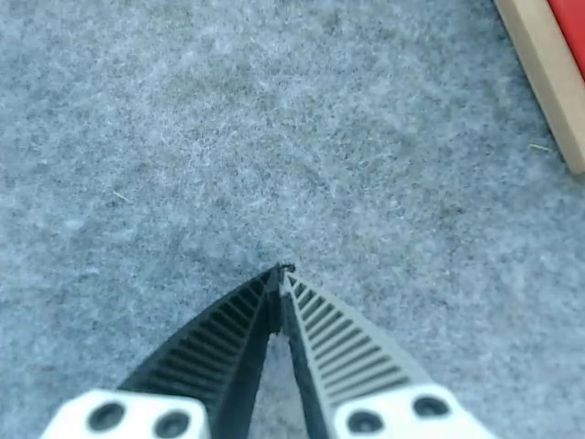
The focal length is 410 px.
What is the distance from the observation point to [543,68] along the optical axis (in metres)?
0.124

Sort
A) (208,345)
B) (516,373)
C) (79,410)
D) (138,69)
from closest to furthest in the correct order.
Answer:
(79,410) → (208,345) → (516,373) → (138,69)

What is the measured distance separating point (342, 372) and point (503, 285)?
2.73 inches

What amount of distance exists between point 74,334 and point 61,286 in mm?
16

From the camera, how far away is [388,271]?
5.08 inches

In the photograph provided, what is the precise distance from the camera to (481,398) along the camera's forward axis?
0.123m

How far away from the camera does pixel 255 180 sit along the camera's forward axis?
0.445 feet

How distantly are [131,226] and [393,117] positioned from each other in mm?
93

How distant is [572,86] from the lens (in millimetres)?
122

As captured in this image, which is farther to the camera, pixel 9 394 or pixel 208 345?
pixel 9 394

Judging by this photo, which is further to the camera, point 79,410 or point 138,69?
point 138,69

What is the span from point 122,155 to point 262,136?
0.048 meters

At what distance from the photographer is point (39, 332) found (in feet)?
0.444

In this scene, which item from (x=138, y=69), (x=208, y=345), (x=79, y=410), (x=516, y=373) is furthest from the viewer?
(x=138, y=69)

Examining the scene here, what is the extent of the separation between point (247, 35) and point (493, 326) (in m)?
0.123

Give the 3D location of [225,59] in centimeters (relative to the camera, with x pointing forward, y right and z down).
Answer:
(14.1, -2.2, -5.4)

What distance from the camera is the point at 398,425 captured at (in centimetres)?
6.8

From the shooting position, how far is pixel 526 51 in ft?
0.421

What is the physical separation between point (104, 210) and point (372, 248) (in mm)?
89

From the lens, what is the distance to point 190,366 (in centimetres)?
8.8

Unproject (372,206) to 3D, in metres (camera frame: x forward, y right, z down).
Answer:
(0.132, 0.026, -0.004)

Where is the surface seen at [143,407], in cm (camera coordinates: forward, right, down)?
(7.1, -2.5, 3.2)

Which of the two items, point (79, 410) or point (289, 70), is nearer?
point (79, 410)
